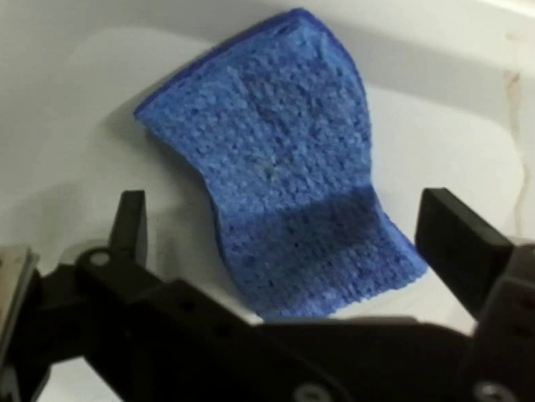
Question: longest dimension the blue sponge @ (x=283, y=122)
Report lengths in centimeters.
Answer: Around 10.8 centimeters long.

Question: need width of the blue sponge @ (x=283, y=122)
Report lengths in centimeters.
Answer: The blue sponge @ (x=283, y=122): about 6.2 centimeters.

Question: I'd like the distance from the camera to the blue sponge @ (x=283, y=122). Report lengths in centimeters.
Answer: It's roughly 16.5 centimeters from the lens.

